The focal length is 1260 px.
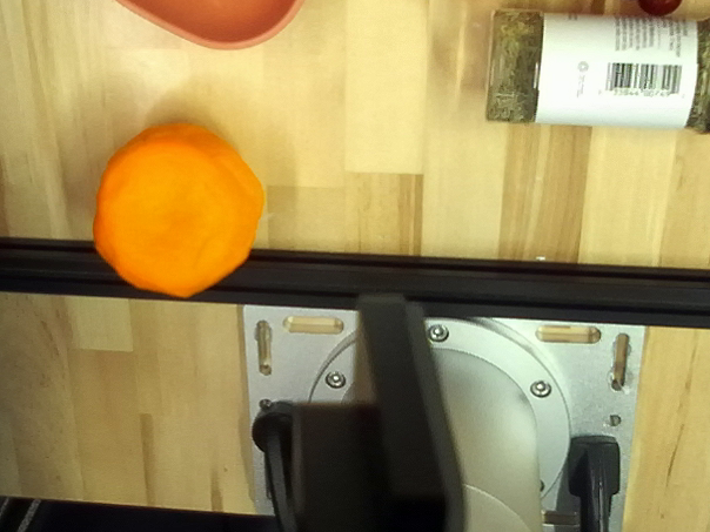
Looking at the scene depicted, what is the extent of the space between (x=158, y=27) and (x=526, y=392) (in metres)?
0.231

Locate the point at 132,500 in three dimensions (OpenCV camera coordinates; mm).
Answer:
(-120, 127, 659)

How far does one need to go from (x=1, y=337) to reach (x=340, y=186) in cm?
19.4

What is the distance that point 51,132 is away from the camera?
0.570m

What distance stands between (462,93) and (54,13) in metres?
0.180

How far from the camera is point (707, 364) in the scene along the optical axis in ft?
1.932

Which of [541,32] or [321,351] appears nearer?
[541,32]

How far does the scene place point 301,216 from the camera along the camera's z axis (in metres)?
0.576

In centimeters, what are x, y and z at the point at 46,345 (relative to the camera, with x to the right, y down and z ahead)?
(-15.7, 4.0, 62.1)

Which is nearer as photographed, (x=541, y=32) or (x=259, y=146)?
(x=541, y=32)

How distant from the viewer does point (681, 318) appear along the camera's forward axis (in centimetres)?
56.2

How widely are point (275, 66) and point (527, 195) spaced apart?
4.89 inches

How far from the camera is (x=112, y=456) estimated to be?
64.7 cm

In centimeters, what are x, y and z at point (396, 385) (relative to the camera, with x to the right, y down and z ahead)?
(0.4, 1.2, 12.2)

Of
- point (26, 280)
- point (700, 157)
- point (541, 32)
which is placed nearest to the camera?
point (541, 32)

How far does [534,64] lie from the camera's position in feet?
1.599

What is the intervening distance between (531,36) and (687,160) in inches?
4.05

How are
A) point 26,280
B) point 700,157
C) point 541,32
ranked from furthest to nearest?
point 26,280, point 700,157, point 541,32

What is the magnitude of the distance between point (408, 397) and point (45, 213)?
494 millimetres

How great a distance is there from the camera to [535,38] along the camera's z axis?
1.600 feet

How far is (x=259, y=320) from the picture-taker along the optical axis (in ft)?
1.962

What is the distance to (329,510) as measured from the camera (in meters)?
0.116
